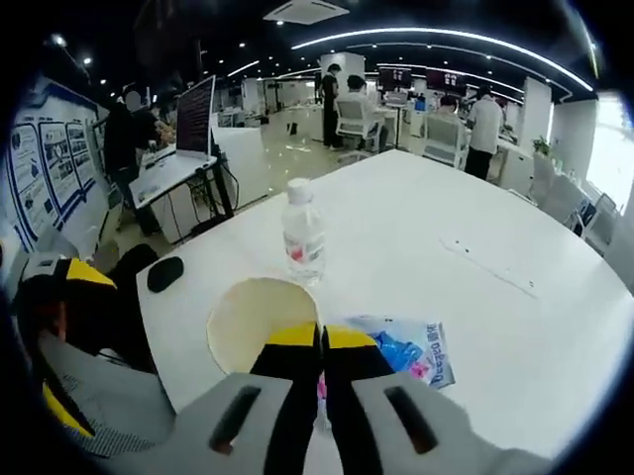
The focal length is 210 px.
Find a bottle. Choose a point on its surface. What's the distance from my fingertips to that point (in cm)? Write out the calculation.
Where the fingertips would meet: at (338, 319), depth ≈ 12.8 cm
Bottle: at (302, 222), depth ≈ 27.2 cm
Forward = object depth − fingertip depth = 27.2 − 12.8 = 14.4 cm
Right of the fingertips ≈ -3.5 cm
Down from the fingertips ≈ -7.1 cm
Distance = √(forward² + right² + down²) = √(14.4² + (-3.5)² + (-7.1)²) = 16.4 cm
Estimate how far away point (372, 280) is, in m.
0.351
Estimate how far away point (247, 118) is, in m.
5.097
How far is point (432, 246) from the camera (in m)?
0.407
